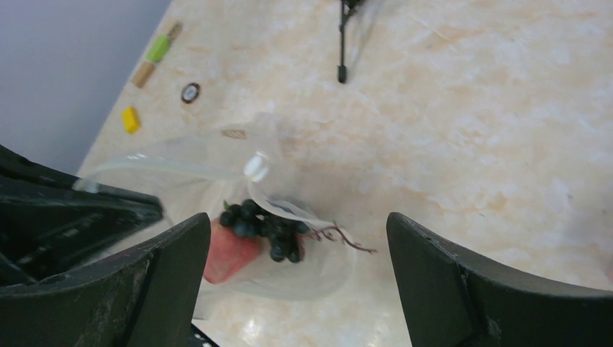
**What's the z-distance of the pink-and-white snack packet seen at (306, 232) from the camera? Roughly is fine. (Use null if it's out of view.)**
null

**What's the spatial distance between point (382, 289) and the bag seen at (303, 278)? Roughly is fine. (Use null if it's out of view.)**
~9 centimetres

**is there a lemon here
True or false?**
False

